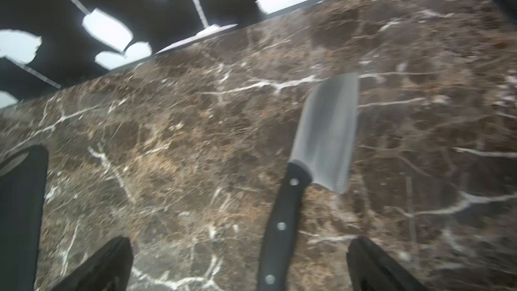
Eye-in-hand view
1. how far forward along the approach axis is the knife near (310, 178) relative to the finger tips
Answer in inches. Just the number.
4.9
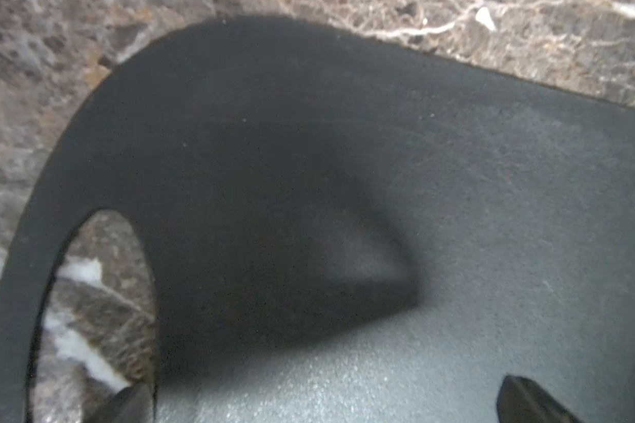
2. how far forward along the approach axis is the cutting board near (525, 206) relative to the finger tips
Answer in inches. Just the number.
2.0
